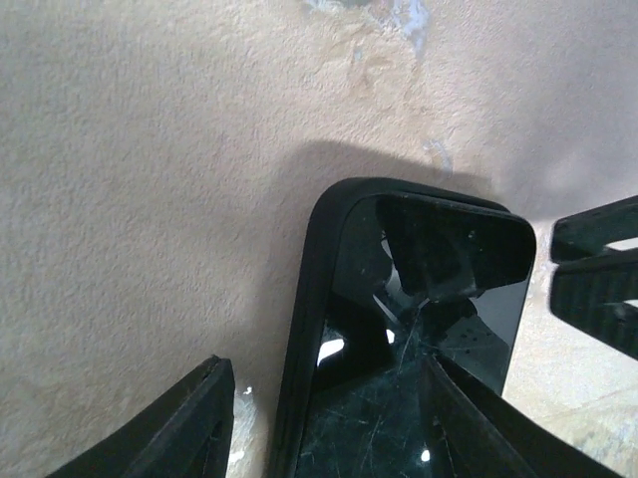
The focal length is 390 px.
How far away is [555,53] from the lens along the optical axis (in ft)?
0.464

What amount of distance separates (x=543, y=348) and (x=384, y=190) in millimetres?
114

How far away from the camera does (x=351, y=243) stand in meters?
0.096

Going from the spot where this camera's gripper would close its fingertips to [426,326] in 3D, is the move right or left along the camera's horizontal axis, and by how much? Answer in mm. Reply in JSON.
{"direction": "right", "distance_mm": 29}

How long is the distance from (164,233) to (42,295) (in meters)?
0.027

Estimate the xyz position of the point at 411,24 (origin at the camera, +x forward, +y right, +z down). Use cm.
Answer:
(11.1, 2.6, -6.2)

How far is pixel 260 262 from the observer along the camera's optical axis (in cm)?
9.9

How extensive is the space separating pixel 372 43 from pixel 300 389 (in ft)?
0.310

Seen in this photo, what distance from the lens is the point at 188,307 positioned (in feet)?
0.302

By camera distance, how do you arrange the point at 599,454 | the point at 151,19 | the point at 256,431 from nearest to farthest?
1. the point at 151,19
2. the point at 256,431
3. the point at 599,454

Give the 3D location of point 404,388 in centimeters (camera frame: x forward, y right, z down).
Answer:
(11.2, 2.4, 4.3)

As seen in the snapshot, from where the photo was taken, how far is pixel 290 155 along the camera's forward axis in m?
0.099

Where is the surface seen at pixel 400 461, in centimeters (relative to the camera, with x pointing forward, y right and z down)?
(11.8, 2.4, 6.7)

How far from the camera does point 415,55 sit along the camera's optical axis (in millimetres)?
113

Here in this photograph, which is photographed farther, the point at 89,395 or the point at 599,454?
the point at 599,454

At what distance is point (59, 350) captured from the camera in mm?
81

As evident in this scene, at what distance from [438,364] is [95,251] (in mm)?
77

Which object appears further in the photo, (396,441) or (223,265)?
(396,441)

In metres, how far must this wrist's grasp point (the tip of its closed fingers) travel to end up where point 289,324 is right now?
0.017

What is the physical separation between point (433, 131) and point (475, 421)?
85mm

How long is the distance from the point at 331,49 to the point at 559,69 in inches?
3.83

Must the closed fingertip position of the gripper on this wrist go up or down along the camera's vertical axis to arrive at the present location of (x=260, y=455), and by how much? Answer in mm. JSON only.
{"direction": "down", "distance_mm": 25}

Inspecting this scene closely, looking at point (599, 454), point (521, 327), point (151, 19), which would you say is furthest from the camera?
point (599, 454)

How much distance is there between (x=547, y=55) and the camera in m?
0.139

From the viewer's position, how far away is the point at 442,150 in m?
0.122

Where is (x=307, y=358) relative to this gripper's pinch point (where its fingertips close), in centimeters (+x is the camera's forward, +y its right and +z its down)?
(0.3, -0.5, -0.4)
